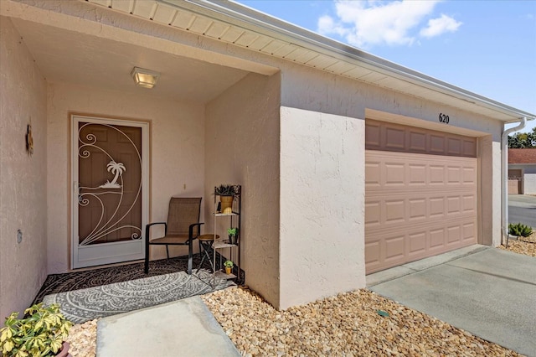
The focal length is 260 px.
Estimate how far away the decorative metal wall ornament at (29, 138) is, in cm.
268.1
